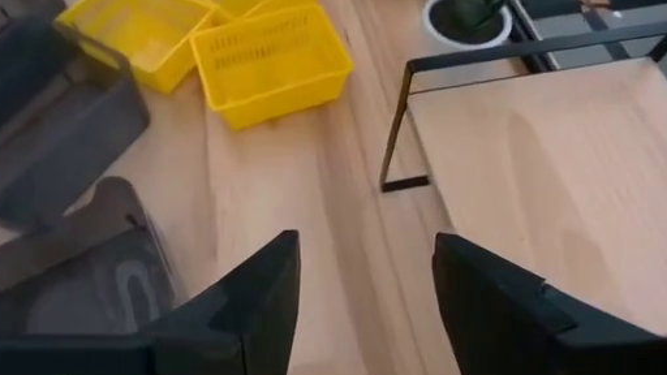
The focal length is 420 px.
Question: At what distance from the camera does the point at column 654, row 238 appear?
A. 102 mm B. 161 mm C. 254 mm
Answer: C

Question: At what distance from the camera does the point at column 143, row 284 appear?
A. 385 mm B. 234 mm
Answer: A

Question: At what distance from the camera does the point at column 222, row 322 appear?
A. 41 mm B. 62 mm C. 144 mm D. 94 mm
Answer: B

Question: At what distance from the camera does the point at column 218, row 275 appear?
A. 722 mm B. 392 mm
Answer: B

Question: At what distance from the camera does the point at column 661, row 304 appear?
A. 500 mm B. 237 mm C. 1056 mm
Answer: B

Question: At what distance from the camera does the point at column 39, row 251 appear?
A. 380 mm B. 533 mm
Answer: A

